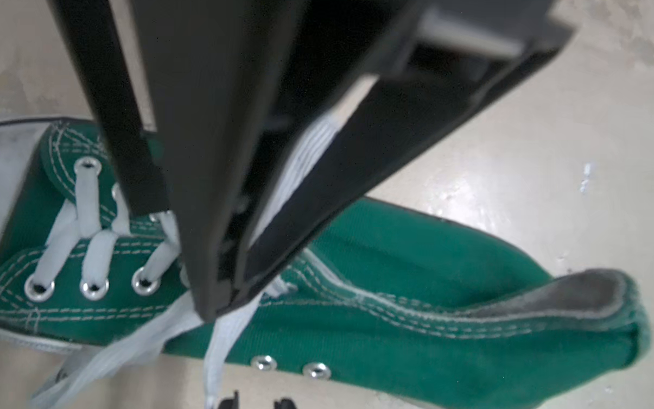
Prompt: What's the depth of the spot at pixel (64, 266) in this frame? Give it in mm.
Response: 112 mm

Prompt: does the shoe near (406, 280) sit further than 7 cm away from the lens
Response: yes

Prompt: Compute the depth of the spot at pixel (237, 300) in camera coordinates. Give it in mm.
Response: 83 mm

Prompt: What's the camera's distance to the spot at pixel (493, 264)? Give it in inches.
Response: 5.6 in

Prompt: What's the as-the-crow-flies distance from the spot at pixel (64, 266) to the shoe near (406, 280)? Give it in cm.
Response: 11.9 cm

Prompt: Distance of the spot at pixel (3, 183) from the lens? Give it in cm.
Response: 11.3 cm

